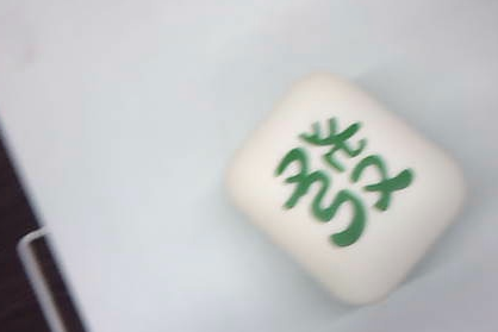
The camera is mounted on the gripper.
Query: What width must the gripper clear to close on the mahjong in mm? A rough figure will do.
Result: It's about 96 millimeters across.
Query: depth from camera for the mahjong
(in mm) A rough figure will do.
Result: Depth: 242 millimeters.
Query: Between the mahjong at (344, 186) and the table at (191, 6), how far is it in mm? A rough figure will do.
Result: roughly 172 millimeters
